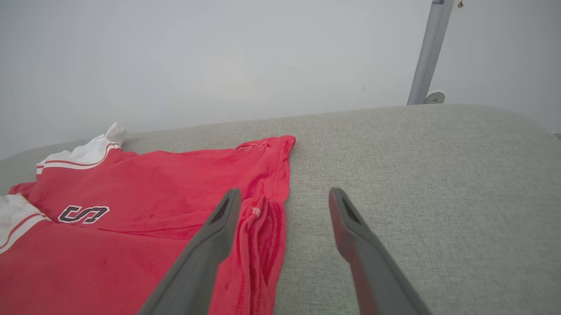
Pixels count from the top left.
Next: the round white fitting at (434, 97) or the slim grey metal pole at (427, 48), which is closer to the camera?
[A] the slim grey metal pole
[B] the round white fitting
A
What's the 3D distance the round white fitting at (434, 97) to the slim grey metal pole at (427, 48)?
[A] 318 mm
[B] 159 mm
B
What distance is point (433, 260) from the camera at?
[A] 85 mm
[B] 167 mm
B
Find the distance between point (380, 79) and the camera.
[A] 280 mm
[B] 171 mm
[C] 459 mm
C
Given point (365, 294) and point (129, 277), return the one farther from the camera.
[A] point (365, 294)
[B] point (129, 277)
B
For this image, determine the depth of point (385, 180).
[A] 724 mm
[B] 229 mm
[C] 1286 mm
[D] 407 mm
B
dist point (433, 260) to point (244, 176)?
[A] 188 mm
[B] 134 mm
A
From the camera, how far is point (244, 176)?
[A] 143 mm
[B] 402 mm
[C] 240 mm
C
